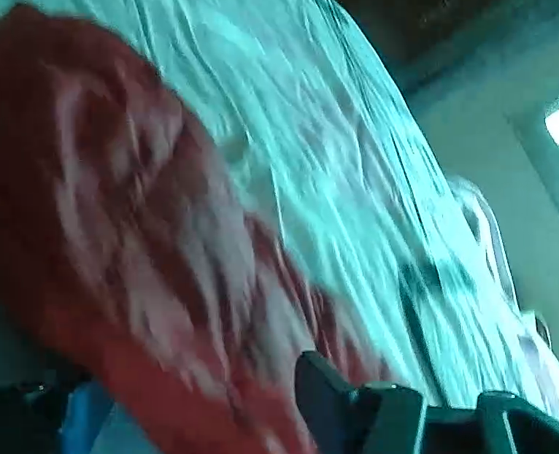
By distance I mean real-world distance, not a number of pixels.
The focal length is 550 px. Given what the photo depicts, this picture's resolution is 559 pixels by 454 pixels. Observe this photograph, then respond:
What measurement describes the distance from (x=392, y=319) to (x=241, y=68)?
0.609 feet

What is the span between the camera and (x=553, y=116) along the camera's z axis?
177.3 cm

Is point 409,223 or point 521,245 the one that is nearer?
point 409,223

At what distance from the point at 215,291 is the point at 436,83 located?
1.757 metres

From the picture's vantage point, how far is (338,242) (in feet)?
1.066

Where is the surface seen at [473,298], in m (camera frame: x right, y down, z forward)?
(0.198, 0.071, 0.525)

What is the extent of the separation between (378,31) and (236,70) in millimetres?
1793

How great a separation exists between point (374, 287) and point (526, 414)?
0.816 ft

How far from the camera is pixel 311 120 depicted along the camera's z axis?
0.385 metres

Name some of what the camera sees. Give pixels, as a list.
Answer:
- blurred jacket sleeve (103,206)

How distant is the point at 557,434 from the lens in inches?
3.25

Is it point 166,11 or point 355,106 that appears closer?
point 166,11

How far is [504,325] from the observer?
597 mm

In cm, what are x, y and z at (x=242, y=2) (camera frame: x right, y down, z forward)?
(-2.5, -17.3, 39.3)

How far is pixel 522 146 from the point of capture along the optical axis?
1.768 metres

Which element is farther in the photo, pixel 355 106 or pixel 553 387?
pixel 553 387

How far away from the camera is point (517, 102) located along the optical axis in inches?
69.67

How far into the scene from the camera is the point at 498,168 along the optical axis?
5.871 feet
